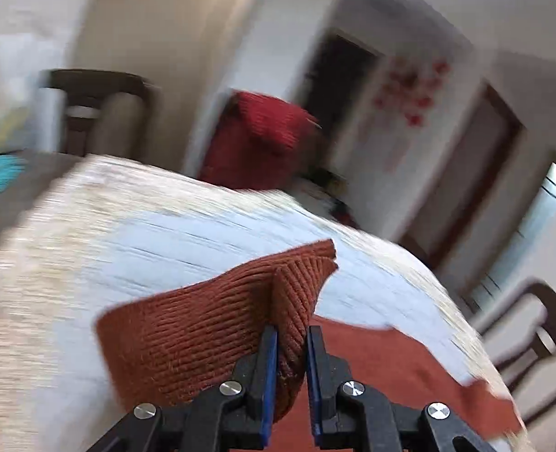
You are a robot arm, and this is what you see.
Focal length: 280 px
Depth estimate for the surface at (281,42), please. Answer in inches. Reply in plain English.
The camera is separated from the surface at (281,42) by 60.8 inches.
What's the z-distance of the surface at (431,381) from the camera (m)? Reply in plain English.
The z-distance from the camera to the surface at (431,381) is 0.267 metres.
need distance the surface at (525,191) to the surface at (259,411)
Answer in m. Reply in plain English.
The vector from the surface at (525,191) to the surface at (259,411) has a length of 3.171 metres.
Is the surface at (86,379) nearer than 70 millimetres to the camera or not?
no
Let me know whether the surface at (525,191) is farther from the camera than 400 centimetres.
no
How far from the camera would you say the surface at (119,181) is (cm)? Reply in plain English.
The estimated depth of the surface at (119,181) from the camera is 42.6 centimetres.
